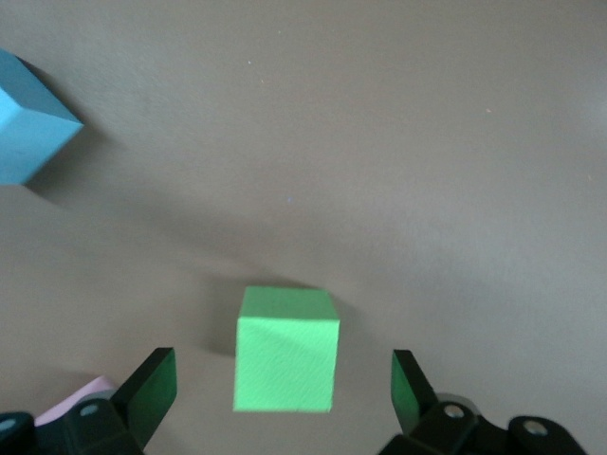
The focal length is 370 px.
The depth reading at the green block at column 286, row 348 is 218 millimeters.
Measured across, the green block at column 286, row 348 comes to 60 millimeters.
